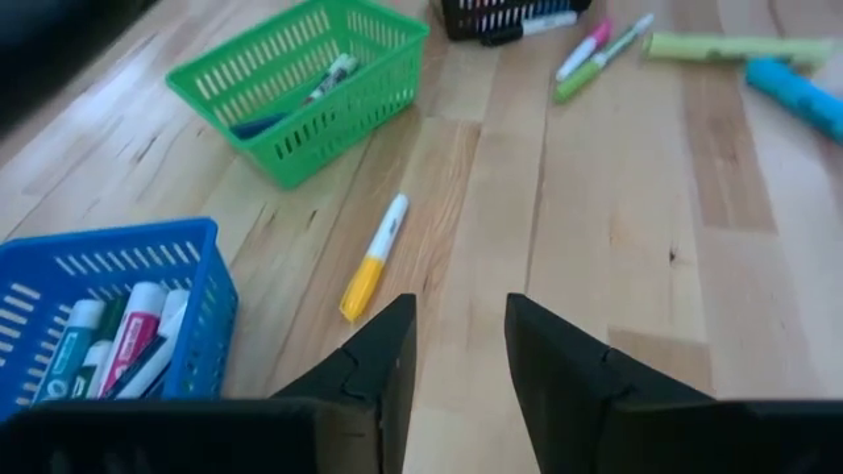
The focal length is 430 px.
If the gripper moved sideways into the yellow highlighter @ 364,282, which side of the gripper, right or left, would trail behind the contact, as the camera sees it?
right
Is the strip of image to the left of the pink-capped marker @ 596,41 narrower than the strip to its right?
no
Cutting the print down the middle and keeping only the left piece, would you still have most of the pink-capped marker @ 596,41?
no
